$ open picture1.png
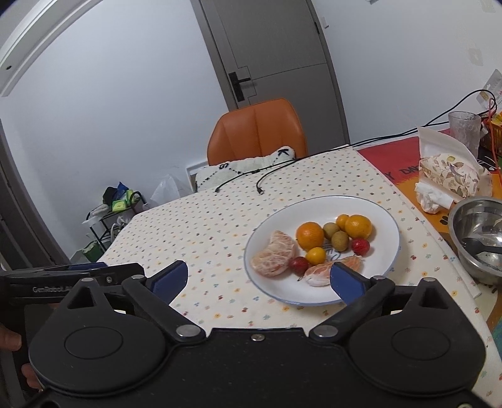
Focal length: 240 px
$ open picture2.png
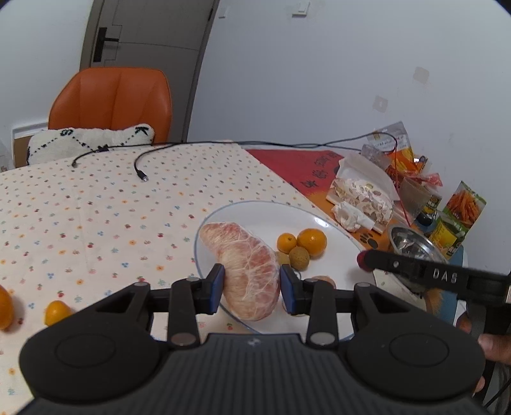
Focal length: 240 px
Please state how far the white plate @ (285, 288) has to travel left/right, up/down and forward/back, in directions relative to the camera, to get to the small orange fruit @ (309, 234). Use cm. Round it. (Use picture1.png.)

Right 3 centimeters / up 6 centimeters / forward 3 centimeters

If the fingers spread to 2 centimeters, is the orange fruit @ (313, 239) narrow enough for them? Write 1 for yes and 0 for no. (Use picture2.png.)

0

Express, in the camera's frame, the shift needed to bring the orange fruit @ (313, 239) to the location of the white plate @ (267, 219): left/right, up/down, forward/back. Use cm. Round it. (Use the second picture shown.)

Left 5 centimeters / up 2 centimeters / forward 3 centimeters

